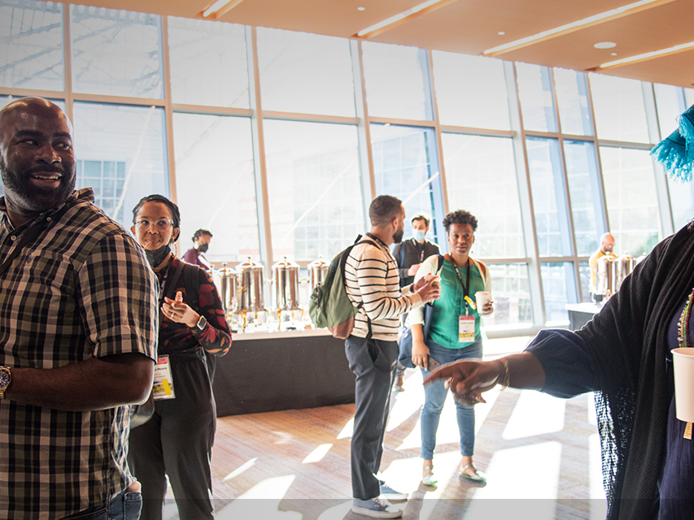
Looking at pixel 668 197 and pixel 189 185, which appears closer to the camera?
pixel 189 185

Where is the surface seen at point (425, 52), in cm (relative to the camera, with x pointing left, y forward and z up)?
(-123, 961, 324)

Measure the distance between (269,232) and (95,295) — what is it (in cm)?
689

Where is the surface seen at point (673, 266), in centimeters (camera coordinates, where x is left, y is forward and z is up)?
(-71, 134, -2)

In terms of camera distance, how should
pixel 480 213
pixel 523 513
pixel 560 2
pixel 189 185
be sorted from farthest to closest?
1. pixel 480 213
2. pixel 189 185
3. pixel 560 2
4. pixel 523 513

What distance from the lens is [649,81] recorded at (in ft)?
34.4

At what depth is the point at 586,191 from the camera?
1087 centimetres

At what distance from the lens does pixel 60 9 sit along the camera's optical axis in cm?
739

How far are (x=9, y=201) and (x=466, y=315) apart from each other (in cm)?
267

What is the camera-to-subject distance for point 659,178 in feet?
38.9

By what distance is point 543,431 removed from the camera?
4.67m

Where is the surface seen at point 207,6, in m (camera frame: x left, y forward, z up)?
(1.49, 6.69, 2.74)

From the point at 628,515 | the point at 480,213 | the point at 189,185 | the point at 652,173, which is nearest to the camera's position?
the point at 628,515

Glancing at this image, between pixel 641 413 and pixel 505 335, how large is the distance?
27.9ft

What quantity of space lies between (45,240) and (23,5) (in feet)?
24.2

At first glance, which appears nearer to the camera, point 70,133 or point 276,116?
point 70,133

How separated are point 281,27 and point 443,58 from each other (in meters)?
3.25

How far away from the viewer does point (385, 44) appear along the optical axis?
9146mm

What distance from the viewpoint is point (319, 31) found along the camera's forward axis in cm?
774

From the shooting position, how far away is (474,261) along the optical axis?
385 cm

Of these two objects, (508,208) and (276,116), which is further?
(508,208)

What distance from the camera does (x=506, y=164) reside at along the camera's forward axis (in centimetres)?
1022

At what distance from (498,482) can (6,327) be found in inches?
119
